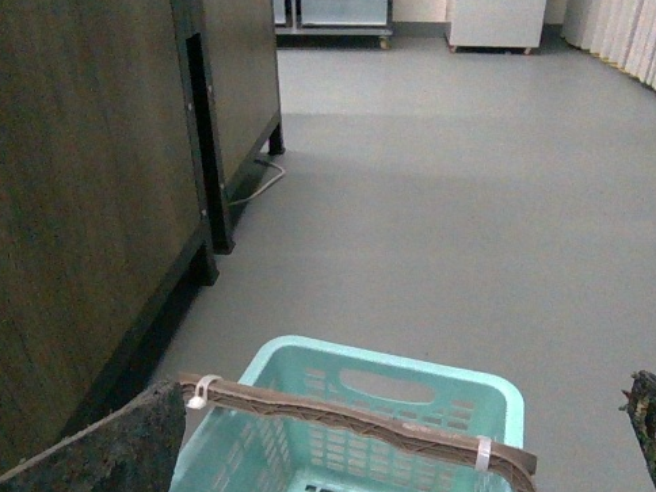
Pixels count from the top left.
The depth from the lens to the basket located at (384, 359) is 22.7 inches.
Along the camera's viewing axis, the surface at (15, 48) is 20.2 inches out.
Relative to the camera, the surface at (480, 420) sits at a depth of 22.0 inches.
